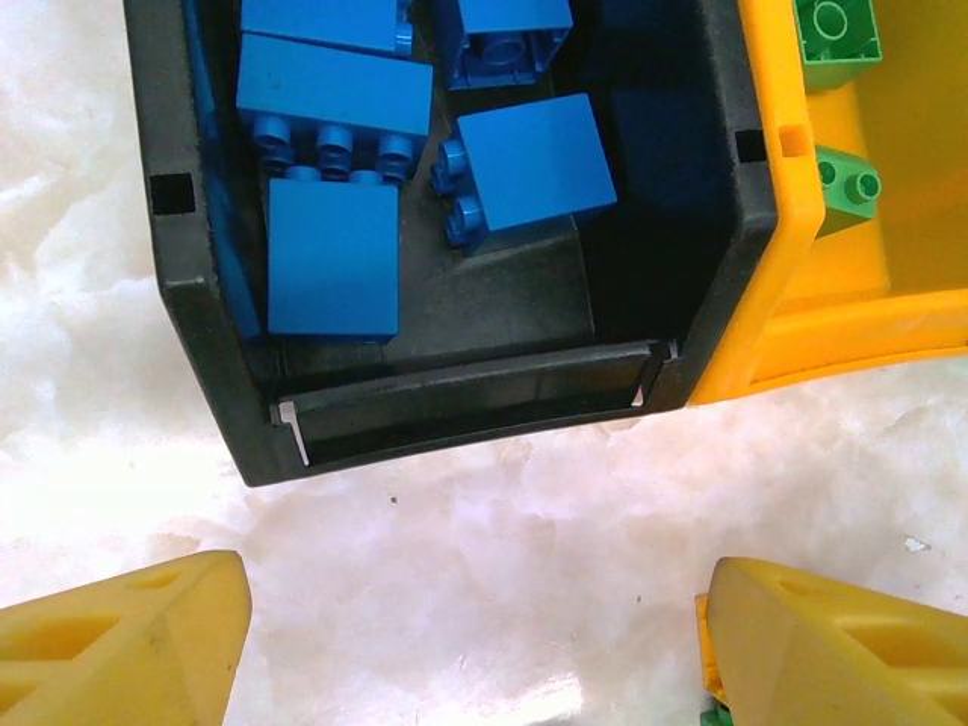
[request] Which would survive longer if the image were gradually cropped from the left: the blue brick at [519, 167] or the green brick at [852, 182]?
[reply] the green brick
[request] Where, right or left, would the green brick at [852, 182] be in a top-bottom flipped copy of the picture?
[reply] right
